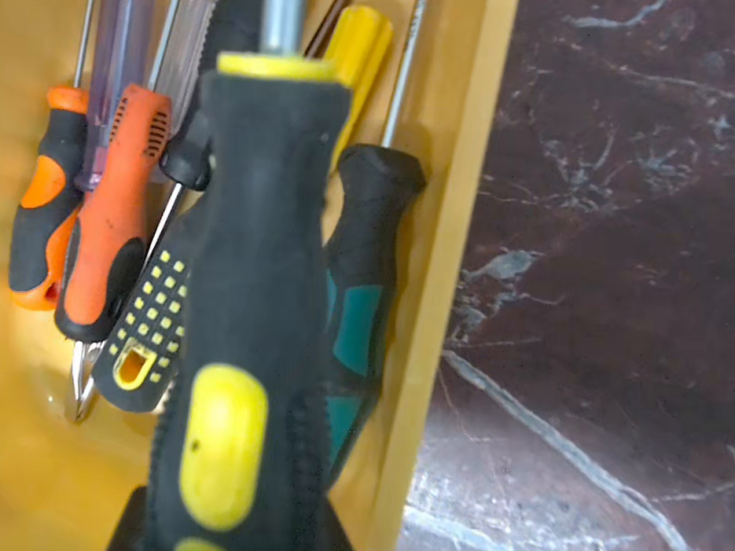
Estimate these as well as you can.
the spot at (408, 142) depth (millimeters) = 172
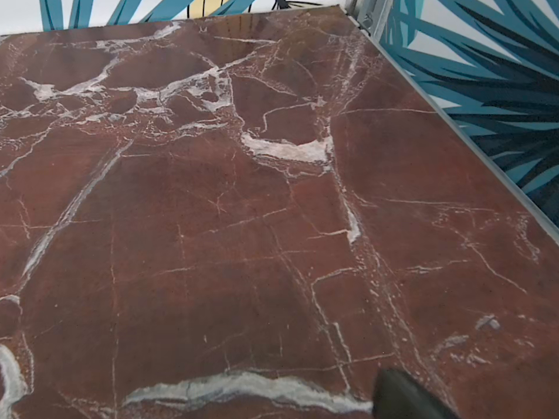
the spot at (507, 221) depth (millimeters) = 282
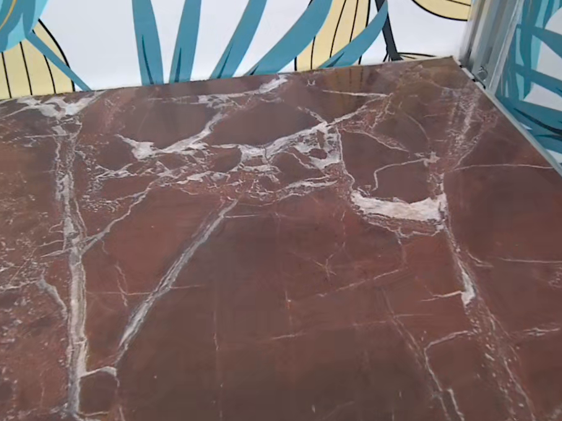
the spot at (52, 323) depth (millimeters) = 230
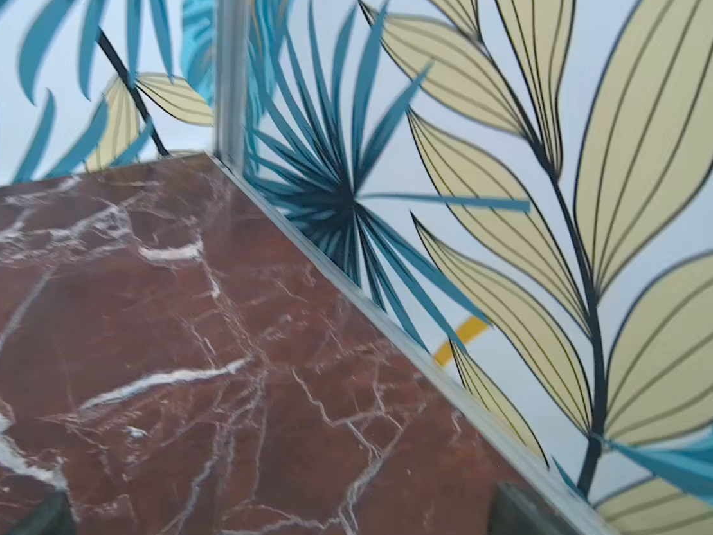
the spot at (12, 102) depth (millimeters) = 440
